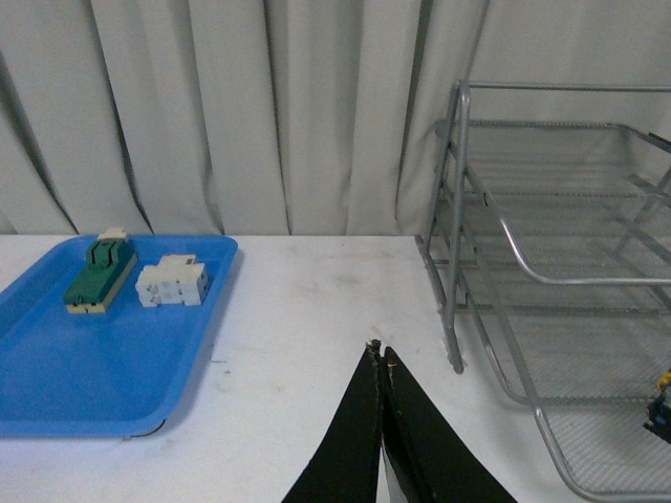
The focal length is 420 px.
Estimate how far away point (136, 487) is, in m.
0.34
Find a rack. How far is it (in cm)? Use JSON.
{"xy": [456, 210], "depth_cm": 44.9}
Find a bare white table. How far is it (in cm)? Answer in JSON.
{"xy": [305, 315], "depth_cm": 52.1}
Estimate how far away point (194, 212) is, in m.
0.65
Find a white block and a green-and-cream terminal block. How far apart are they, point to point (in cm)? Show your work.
White block: at (170, 284), depth: about 51.2 cm
Green-and-cream terminal block: at (100, 275), depth: about 53.2 cm
Difference in the image plane: about 9.9 cm
Depth difference = 53.2 - 51.2 = 2.0 cm
Total distance = sqrt(difference in the image plane^2 + depth difference^2) = sqrt(9.9^2 + 2.0^2) = 10.1 cm
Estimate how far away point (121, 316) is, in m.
0.51
